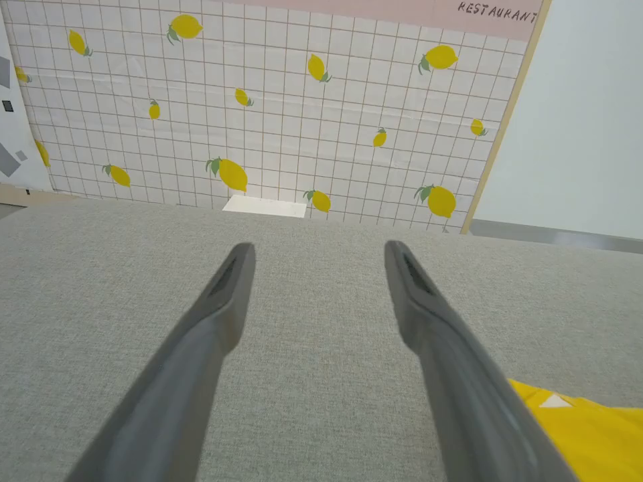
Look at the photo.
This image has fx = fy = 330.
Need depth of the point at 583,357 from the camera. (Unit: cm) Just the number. 26.2
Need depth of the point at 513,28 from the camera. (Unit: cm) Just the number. 69.7
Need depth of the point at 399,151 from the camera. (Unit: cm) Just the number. 85.0
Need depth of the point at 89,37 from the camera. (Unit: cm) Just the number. 72.2
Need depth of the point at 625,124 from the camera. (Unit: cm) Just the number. 94.5
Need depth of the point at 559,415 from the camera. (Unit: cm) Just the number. 20.4
